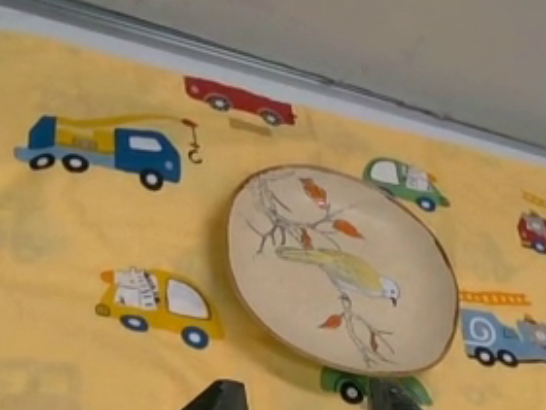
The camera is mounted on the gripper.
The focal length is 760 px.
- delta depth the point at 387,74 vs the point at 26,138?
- approximately 22.6 centimetres
